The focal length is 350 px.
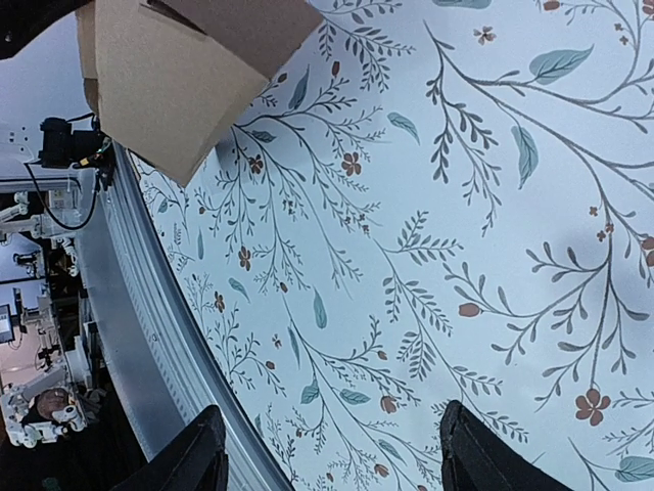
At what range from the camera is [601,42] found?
101 millimetres

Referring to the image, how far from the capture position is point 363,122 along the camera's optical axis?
0.617ft

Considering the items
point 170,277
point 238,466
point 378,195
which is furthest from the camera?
point 170,277

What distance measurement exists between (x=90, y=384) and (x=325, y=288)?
44.08 inches

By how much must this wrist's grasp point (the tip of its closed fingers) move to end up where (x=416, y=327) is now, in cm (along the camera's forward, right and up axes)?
(8.5, 4.5, 0.8)

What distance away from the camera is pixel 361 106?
0.616 feet

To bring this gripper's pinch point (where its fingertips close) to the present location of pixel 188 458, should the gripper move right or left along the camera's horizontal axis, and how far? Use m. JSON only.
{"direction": "left", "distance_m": 0.033}

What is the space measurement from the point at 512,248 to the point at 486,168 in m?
0.038

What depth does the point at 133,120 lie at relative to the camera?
0.182 metres

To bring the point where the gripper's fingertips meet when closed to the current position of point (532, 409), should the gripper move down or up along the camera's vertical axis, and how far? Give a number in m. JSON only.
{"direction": "down", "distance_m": 0.028}

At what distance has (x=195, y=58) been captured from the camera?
0.128 m

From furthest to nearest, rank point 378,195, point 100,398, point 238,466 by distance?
point 100,398 > point 238,466 > point 378,195

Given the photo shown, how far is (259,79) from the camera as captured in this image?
131 mm

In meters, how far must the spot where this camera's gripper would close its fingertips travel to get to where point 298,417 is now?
0.178

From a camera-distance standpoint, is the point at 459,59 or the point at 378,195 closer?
the point at 459,59

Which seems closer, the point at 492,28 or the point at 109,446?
the point at 492,28

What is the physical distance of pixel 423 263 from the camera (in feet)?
0.566

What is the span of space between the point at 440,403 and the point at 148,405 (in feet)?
1.843

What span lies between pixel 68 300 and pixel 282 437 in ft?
12.097

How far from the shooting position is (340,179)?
20.2cm

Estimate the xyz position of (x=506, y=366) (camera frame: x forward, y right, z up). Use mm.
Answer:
(146, 86, -59)

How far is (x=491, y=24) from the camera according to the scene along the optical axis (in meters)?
0.133

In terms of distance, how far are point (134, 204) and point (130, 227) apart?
0.139 feet

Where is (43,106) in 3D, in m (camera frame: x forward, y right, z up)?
(0.567, -0.650, 0.311)

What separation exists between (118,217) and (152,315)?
19.9cm

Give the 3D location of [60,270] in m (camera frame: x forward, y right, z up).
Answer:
(2.868, -2.770, -0.280)

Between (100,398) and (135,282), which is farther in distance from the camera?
(100,398)
